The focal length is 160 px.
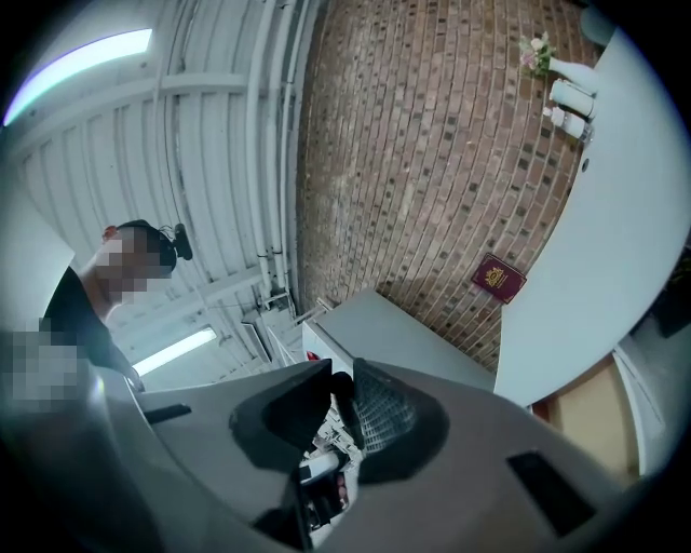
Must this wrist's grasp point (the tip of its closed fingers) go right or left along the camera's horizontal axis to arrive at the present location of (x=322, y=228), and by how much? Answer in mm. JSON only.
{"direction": "left", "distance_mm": 178}

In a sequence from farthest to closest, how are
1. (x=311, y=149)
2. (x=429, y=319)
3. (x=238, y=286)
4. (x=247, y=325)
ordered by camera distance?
(x=247, y=325) → (x=238, y=286) → (x=311, y=149) → (x=429, y=319)

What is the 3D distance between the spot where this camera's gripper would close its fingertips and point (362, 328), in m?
0.779

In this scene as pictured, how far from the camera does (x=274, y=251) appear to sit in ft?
5.260

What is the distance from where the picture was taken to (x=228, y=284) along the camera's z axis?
1.640 meters

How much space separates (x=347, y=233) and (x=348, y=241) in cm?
5.8

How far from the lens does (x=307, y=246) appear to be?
1.646 meters

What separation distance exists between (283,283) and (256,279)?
13.22 inches

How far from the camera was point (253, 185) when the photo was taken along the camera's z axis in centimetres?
110.2

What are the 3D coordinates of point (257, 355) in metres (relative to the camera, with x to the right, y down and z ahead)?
(-1.703, 1.529, 2.847)

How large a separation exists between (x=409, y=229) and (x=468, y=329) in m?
0.675

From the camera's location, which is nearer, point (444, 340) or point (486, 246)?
point (486, 246)

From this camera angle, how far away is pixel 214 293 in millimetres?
1508

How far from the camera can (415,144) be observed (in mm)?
640

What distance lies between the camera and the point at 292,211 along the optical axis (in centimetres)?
152.5

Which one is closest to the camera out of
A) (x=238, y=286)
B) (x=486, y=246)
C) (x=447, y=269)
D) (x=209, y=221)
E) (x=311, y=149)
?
(x=486, y=246)

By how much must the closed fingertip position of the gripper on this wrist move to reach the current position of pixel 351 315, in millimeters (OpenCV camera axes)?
(50, 158, 802)

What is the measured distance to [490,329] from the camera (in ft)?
2.279

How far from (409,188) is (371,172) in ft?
0.850

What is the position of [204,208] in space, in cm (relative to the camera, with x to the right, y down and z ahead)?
(-130.6, -65.4, 119.6)

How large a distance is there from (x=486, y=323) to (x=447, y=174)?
789 mm

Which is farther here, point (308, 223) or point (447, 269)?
point (308, 223)

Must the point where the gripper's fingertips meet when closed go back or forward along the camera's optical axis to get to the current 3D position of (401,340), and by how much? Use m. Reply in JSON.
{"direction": "forward", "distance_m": 0.709}

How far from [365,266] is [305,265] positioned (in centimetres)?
87.2

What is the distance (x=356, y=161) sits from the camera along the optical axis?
0.897 metres

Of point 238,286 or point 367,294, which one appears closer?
point 367,294

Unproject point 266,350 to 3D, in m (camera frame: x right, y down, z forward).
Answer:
(-1.332, 1.237, 2.531)
